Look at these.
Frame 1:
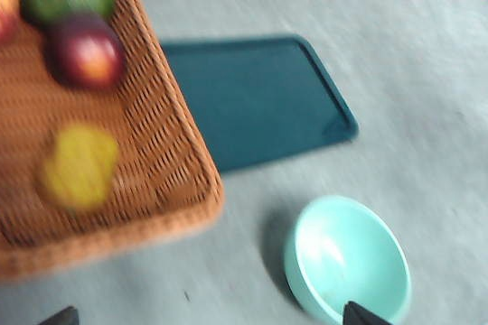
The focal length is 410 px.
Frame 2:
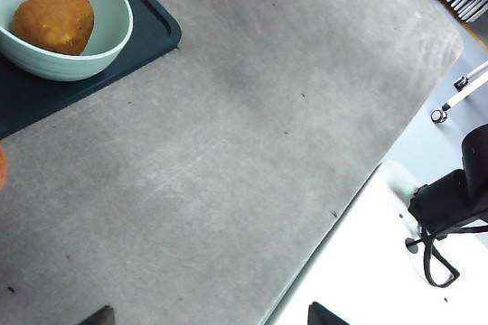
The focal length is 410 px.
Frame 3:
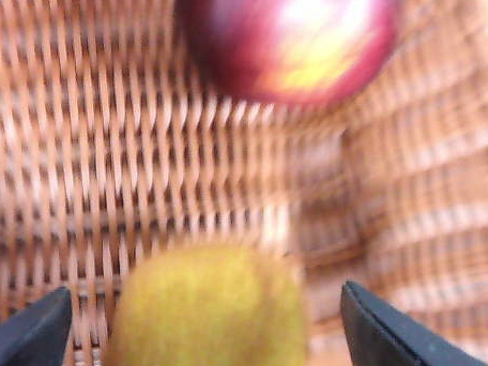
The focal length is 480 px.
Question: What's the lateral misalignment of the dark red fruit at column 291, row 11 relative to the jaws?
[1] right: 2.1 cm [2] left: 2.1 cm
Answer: 1

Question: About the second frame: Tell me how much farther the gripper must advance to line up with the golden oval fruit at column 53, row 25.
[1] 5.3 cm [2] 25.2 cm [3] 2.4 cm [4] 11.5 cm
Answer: 2

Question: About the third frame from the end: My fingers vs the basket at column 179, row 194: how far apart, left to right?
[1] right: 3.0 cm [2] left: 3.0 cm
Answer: 2

